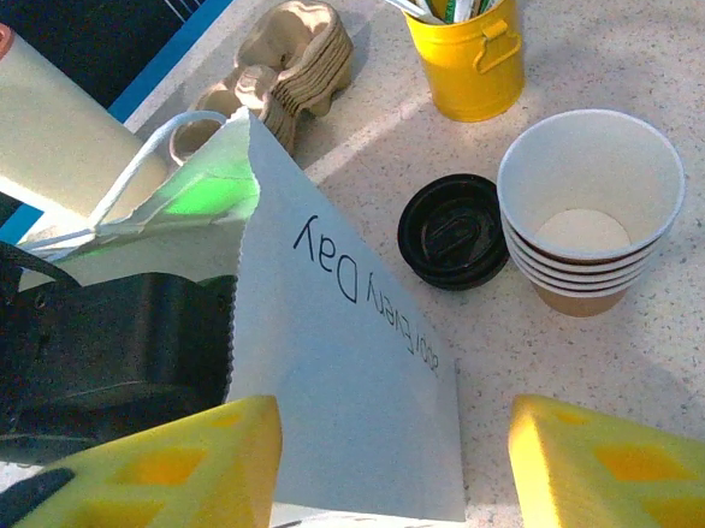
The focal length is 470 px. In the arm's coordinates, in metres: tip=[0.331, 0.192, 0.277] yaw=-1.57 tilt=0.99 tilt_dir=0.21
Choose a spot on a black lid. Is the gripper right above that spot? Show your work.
Black lid: at (450, 230)
Where the gripper would land: (513, 475)
Offset right in the picture ≈ -0.024 m
Offset up in the picture ≈ 0.178 m
Picture right, in the arm's axes = (cos(yaw), sin(yaw)) = (cos(-1.57), sin(-1.57)) = (0.001, -1.000)
Picture up, in the arm's axes = (-sin(yaw), cos(yaw)) = (1.000, 0.001)
Move = offset right × picture right + offset up × picture up = -0.024 × (0.001, -1.000) + 0.178 × (1.000, 0.001) = (0.178, 0.024) m
New position = tip + move = (0.331, 0.192) + (0.178, 0.024) = (0.509, 0.216) m
Length of the move = √(0.178² + 0.024²) = 0.180 m
Lined up (within 0.02 m)? 0.180 ≥ 0.02, so no
